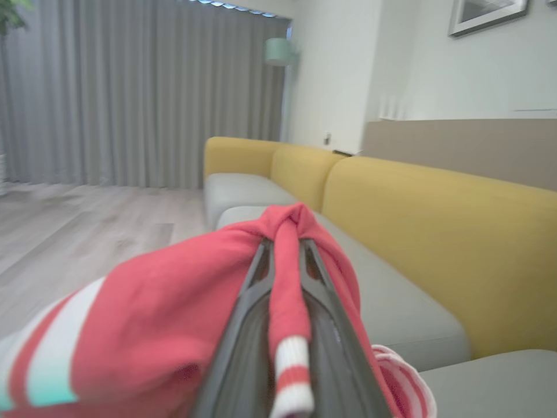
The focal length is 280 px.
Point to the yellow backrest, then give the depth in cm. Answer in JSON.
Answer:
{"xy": [454, 244], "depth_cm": 80.5}

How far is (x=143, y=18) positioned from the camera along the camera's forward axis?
305.4cm

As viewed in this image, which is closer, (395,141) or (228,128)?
(395,141)

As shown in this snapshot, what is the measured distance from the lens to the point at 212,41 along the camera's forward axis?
3292 mm

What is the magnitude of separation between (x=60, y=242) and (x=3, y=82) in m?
2.38

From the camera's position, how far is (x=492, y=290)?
2.264ft

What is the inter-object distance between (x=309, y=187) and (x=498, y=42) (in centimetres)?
119.7

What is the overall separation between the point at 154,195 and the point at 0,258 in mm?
1644

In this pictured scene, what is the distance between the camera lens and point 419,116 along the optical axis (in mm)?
1771

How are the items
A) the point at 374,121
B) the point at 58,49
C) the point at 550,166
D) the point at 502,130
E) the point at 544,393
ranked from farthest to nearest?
1. the point at 58,49
2. the point at 374,121
3. the point at 502,130
4. the point at 550,166
5. the point at 544,393

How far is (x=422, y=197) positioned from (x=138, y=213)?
2221 millimetres

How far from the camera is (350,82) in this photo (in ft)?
6.68

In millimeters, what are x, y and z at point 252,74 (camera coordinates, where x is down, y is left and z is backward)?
(-1633, 311, -3503)

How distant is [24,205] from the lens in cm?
232.9

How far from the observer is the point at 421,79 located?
5.765 feet

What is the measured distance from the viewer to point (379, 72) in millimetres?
1804

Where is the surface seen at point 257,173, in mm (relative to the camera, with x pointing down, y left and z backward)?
(-348, 202, -2842)
